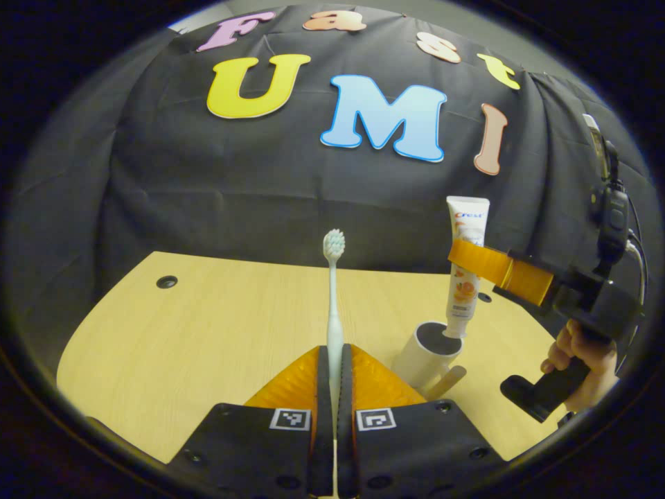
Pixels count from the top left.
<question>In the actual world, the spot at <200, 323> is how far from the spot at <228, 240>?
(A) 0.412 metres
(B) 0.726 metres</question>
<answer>(A) 0.412 metres</answer>
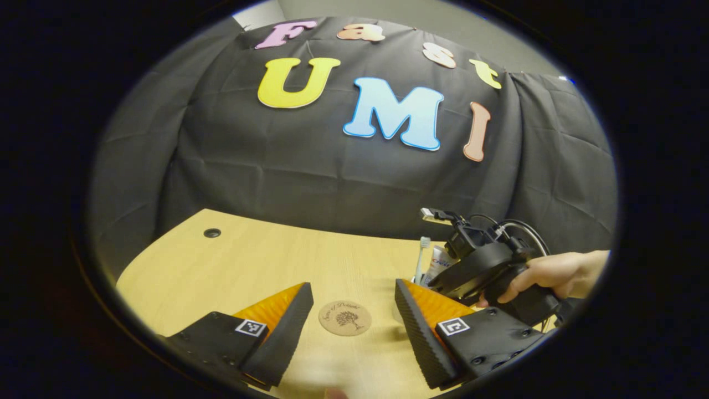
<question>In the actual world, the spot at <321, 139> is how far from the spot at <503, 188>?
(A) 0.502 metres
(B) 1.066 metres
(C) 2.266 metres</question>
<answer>(B) 1.066 metres</answer>
